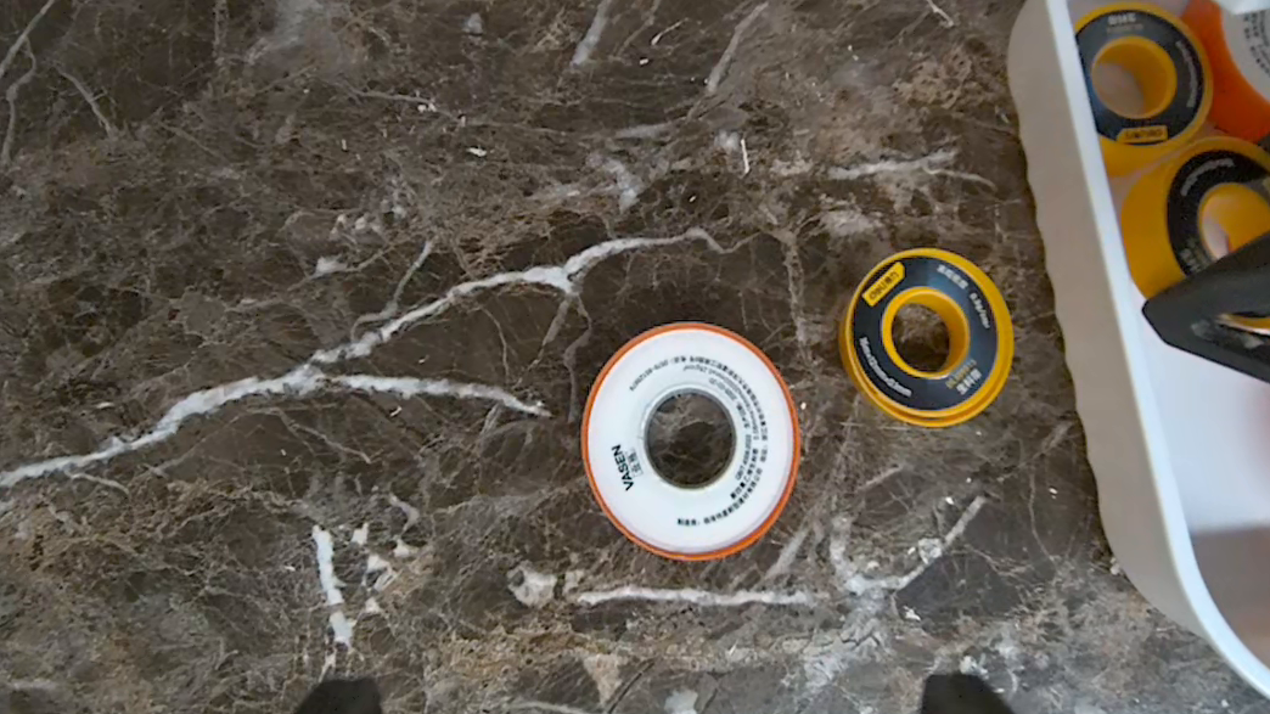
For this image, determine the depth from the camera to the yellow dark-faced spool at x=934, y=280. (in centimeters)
28.2 centimeters.
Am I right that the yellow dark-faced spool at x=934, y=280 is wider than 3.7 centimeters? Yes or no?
Yes.
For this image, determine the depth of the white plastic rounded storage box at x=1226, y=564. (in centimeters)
27.3 centimeters.
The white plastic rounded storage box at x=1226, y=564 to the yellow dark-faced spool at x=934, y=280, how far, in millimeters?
130 millimeters.
